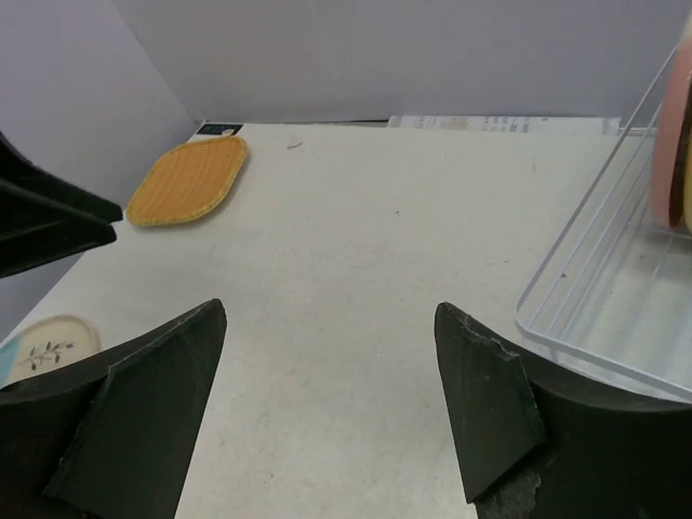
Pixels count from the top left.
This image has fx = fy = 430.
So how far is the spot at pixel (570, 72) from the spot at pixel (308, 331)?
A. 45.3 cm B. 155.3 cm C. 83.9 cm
A. 45.3 cm

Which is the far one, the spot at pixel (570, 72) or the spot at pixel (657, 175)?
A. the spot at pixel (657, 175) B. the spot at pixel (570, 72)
B. the spot at pixel (570, 72)

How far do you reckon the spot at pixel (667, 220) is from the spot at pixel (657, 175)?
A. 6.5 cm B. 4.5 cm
B. 4.5 cm

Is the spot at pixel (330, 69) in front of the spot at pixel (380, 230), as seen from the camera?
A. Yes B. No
B. No

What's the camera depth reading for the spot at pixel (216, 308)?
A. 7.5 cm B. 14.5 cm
B. 14.5 cm

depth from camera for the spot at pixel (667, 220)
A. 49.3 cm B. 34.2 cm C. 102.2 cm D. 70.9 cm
B. 34.2 cm

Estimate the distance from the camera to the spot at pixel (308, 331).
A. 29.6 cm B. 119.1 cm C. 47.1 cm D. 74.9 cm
C. 47.1 cm

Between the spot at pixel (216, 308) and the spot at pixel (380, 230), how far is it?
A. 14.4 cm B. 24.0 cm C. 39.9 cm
C. 39.9 cm

